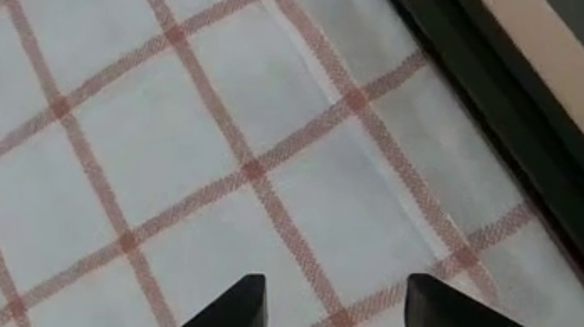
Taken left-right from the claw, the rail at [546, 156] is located 7.6cm to the right.
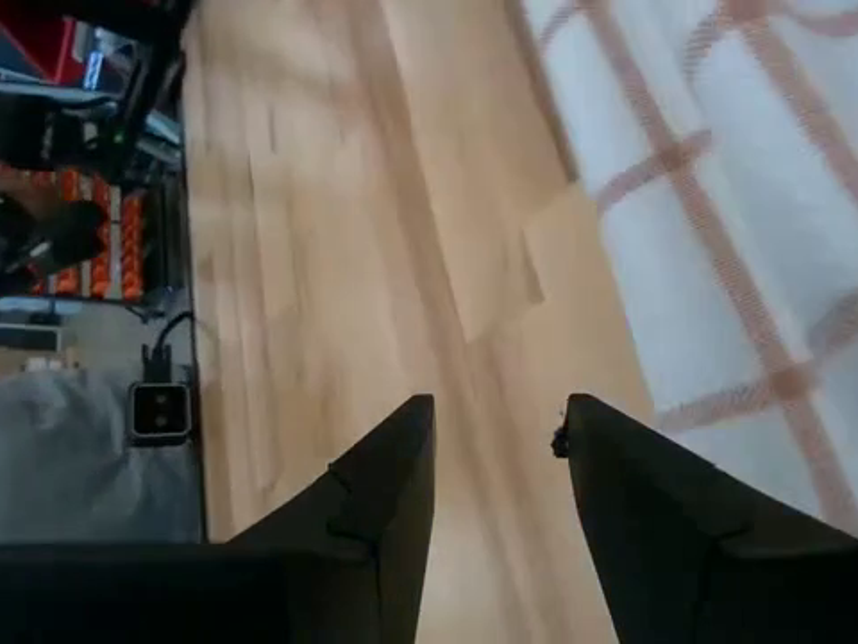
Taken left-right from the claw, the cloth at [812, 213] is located 7.5cm to the right.
